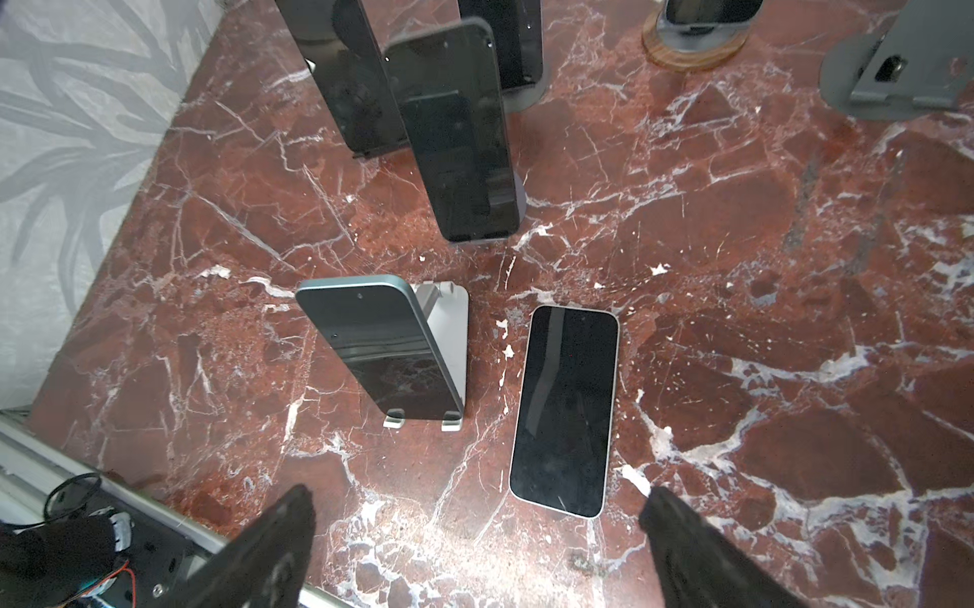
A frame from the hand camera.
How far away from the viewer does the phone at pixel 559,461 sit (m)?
0.264 m
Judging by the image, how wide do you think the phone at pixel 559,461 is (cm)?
7.1 cm
